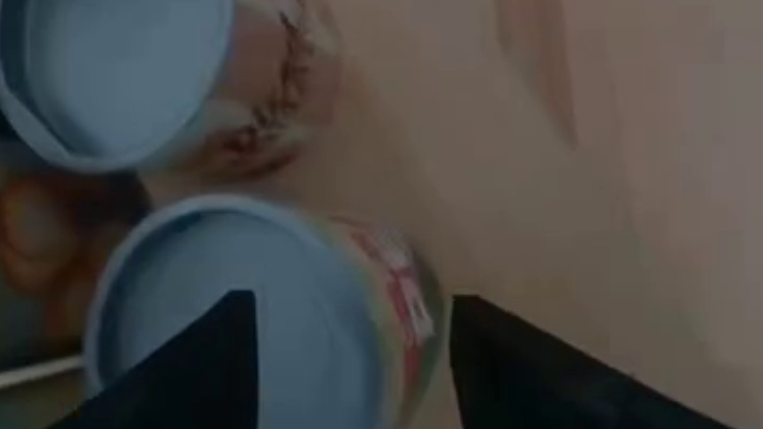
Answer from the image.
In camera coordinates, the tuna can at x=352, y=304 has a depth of 122 mm.
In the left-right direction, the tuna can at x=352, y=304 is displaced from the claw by 2 mm left.
